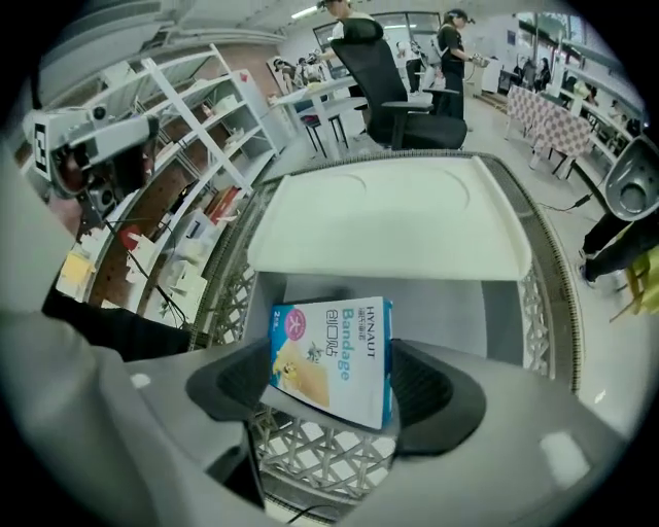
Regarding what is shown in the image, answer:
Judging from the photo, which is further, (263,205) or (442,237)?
(263,205)

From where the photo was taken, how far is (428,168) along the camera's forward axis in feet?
0.423

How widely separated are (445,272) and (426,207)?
0.060 meters

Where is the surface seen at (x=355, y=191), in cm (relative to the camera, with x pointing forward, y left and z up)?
(14.8, -2.6, 7.2)

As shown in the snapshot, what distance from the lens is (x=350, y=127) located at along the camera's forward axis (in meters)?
1.910

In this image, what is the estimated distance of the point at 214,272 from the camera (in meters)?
0.288

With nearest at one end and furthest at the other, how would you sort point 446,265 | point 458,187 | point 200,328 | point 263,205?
point 446,265, point 458,187, point 200,328, point 263,205

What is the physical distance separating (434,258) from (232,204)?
6.879ft

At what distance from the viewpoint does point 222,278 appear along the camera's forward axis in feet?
0.928

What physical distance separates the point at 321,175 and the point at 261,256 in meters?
0.121

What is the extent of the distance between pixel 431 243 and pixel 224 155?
2.083 meters

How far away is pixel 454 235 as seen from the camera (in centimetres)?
9.6

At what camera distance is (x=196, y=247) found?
1139 millimetres

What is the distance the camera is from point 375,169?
0.152m

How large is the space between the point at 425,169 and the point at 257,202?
37.5 centimetres

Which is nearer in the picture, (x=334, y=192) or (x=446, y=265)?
(x=446, y=265)

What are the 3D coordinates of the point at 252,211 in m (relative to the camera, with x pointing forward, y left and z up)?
(0.353, 0.192, 0.129)

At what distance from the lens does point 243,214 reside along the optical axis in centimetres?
35.2

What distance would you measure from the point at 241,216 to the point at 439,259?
409mm

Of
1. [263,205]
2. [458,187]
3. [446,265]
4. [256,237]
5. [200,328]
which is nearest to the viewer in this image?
[446,265]

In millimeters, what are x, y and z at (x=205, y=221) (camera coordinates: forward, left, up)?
(1172, 1141, 379)

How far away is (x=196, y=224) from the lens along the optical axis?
1075 millimetres
